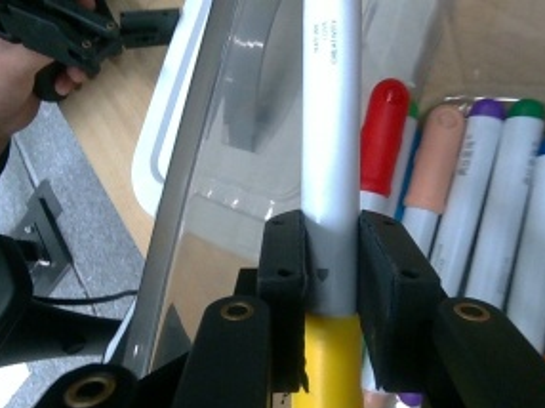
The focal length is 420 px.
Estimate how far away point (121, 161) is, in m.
0.31
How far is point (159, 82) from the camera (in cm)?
28.8
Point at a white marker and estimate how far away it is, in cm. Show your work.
Location: (486, 113)
Edge pixels: (449, 192), (482, 201)
Size in the image = √((482 − 449)² + (201 − 192)²) = 34 px
True size ≈ 1.4 cm
Distance = focal length × true size / size in the image = 420 × 1.4 / 34 = 17.3 cm
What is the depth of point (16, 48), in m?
0.28
